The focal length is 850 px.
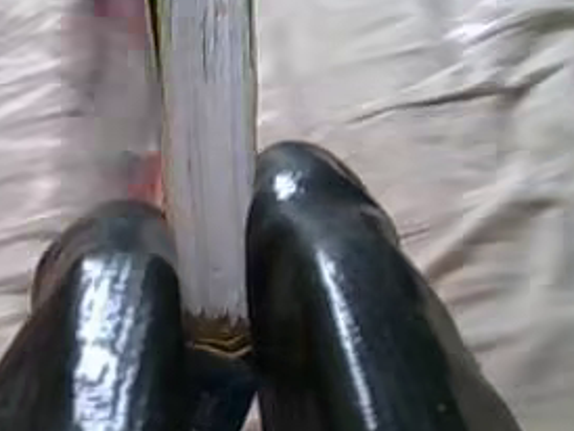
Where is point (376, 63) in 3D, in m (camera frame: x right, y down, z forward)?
(0.069, -0.121, 0.704)

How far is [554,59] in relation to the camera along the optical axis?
0.682 metres

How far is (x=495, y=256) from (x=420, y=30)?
262mm

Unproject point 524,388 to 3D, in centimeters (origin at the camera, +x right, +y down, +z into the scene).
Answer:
(12.9, 9.5, 46.5)

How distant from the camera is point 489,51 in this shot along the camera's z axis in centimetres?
70.1

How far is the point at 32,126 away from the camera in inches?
27.20

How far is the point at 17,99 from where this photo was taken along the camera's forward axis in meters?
0.723

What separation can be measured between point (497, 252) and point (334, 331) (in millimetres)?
491

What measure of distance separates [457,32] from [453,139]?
0.448 feet

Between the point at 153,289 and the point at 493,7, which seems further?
the point at 493,7

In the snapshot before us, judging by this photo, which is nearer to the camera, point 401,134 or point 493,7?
point 401,134

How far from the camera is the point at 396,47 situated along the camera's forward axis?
2.352 feet

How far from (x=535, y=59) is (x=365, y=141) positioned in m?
0.156

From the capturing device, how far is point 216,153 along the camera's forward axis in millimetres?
83

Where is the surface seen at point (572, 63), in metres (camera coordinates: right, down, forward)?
(0.214, -0.113, 0.677)

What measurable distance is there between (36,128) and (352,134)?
26.1 centimetres

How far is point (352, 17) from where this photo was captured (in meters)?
0.756

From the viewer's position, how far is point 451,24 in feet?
2.403

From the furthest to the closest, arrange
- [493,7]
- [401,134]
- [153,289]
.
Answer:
[493,7] → [401,134] → [153,289]

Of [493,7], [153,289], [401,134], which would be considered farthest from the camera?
[493,7]

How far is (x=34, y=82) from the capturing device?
73.8 centimetres

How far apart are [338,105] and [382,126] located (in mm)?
44
